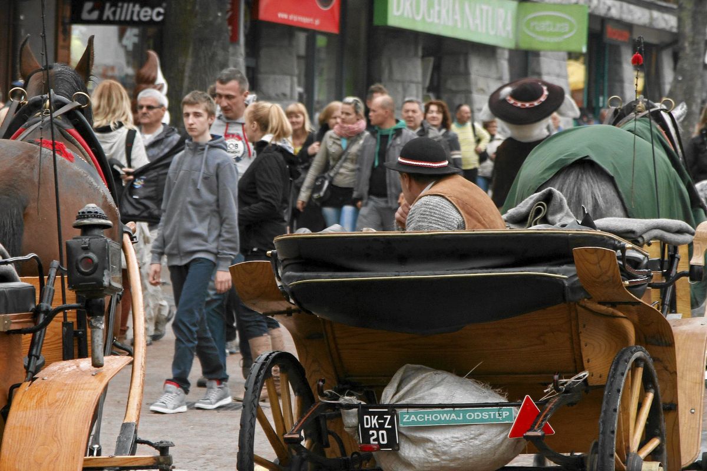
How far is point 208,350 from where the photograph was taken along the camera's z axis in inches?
595

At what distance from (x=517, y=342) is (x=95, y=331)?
7.02 ft

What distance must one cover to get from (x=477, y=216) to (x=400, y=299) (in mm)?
1430

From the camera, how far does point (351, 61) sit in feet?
141

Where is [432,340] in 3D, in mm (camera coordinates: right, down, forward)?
(313, 414, 9133)

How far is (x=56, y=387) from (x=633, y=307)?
2363 millimetres

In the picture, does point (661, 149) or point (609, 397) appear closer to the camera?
point (609, 397)

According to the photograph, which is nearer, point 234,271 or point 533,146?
point 234,271

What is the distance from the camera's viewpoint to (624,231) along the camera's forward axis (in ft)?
32.9

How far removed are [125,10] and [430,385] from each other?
22.0m

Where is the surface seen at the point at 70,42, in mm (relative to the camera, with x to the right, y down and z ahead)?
(-3946, -2704, 32250)

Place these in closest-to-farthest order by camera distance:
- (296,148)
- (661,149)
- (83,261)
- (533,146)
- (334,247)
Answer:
(83,261), (334,247), (661,149), (533,146), (296,148)

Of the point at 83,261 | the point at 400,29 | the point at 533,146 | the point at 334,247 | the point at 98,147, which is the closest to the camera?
the point at 83,261

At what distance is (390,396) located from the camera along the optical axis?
8.71 metres

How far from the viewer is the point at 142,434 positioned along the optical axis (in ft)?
43.4

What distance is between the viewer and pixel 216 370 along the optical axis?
49.6 ft

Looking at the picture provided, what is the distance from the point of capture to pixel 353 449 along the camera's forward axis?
10.0 metres

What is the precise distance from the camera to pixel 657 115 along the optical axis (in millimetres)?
14727

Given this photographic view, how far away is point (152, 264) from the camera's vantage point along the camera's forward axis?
15.4 m

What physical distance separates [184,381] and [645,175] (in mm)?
3863

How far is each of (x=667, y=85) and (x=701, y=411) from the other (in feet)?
167

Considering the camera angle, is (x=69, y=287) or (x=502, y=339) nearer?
(x=69, y=287)

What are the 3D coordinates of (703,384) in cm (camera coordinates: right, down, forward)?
(154, 66, 1017)
